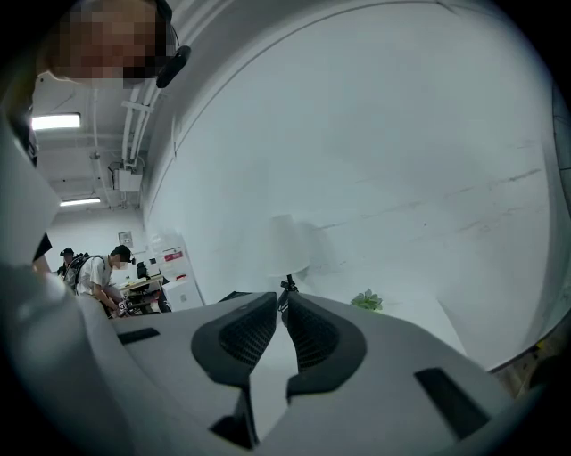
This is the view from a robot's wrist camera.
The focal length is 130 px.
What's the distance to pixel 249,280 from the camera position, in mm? It's about 673 mm away.
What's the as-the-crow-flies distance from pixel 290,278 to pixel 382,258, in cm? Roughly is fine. Straight line: 30 cm.
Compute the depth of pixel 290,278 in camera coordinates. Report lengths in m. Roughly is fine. I'd estimate 0.44 m.
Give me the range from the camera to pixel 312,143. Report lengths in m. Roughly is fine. Roughly 0.44 m.
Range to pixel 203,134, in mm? 815 mm or so.
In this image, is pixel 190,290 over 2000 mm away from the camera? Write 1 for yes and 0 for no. 0
